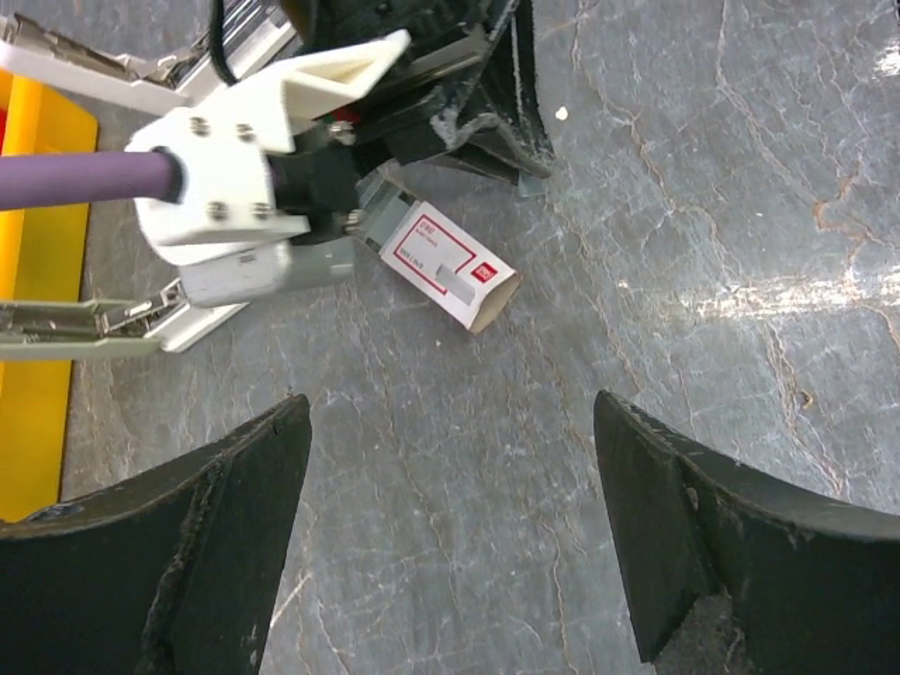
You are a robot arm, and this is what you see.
the yellow tray located at <42, 239> approach-axis distance ahead of gripper: 20 centimetres.
the yellow tray located at <42, 239> horizontal side vs hand: Left.
